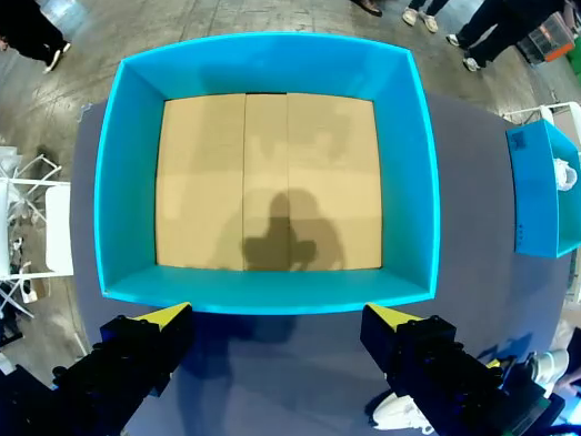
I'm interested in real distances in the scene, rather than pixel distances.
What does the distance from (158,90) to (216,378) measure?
50.4 cm

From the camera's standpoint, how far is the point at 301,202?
34.0 centimetres

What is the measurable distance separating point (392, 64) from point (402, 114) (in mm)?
72

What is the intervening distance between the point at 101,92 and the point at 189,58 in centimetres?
146.0

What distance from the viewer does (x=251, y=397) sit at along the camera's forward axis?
1.116 feet

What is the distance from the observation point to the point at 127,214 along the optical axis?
9.93 inches

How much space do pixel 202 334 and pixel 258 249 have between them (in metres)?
0.178

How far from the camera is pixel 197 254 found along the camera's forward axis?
1.091 feet

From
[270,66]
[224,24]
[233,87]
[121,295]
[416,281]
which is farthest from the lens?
[224,24]

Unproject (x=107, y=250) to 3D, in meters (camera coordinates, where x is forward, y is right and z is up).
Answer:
(0.206, -0.208, -0.037)

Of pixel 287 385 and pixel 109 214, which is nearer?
pixel 109 214

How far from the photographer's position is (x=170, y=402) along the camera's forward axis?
33.1 cm

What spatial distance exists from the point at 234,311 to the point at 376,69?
340 mm

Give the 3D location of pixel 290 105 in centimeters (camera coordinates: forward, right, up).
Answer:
(34.0, 0.1, 17.6)

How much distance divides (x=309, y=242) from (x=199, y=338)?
24.5 centimetres

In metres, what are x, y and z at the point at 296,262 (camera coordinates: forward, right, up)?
(0.339, 0.008, -0.065)

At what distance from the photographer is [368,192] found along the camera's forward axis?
346mm

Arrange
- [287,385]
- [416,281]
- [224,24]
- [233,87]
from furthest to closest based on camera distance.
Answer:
[224,24] → [287,385] → [233,87] → [416,281]

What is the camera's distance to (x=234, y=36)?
20.4 centimetres

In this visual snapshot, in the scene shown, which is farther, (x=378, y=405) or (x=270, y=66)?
(x=378, y=405)

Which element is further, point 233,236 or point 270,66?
point 233,236

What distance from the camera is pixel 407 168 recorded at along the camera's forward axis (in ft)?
0.873

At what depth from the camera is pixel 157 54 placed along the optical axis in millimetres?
206
